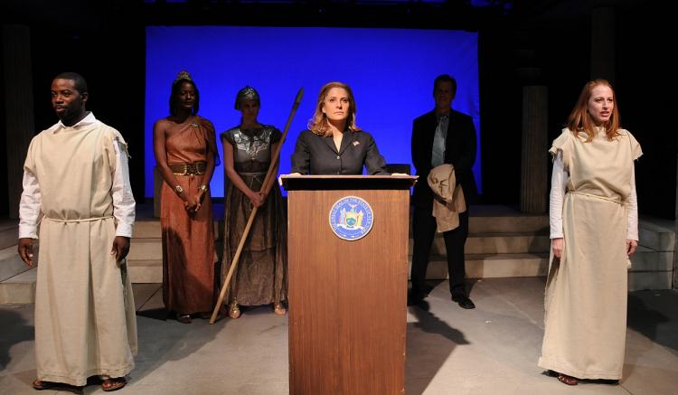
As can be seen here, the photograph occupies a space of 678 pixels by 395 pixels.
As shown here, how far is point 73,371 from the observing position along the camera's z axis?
297 cm

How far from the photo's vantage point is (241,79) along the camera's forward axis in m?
7.56

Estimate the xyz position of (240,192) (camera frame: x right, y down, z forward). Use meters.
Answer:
(-0.72, -0.03, 4.32)

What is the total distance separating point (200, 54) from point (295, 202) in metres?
5.65

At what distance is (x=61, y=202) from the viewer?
2.93m

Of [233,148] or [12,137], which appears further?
[12,137]

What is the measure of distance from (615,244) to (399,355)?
137 cm

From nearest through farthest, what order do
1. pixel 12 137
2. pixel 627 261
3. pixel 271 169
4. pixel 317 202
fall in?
pixel 317 202, pixel 627 261, pixel 271 169, pixel 12 137

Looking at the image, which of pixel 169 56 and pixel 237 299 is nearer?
pixel 237 299

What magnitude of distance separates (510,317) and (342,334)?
212 cm

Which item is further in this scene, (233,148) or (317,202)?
(233,148)

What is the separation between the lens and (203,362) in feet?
11.2

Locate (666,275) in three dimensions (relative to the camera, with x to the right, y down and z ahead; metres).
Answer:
(2.87, 0.68, 5.16)

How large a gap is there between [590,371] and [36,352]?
287cm

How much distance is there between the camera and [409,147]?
7688 mm

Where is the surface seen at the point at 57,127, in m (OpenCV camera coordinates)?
(-1.42, -0.35, 2.99)

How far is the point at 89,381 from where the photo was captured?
10.3 ft

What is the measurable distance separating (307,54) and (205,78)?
134 centimetres

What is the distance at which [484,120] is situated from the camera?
7.73 metres

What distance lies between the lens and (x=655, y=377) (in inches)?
127

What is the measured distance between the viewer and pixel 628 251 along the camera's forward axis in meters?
3.18

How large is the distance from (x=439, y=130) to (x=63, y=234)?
271 centimetres

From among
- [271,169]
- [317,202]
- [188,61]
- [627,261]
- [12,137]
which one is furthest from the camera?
[188,61]
